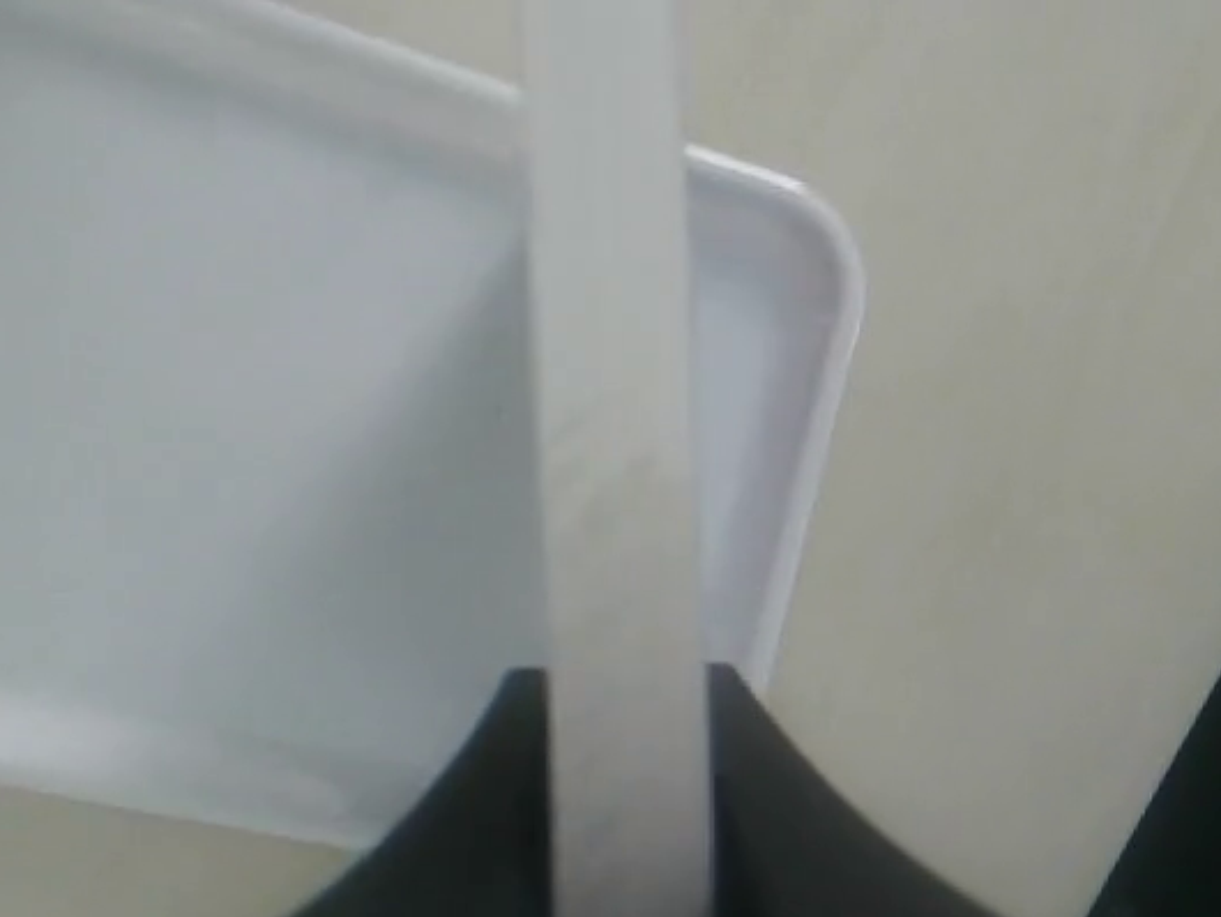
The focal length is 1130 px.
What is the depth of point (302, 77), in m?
0.286
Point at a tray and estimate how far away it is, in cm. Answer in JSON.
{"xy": [162, 349], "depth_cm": 28.2}
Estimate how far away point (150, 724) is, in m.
0.283
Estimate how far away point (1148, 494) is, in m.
0.328
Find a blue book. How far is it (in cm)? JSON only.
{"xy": [611, 413], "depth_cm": 9.5}
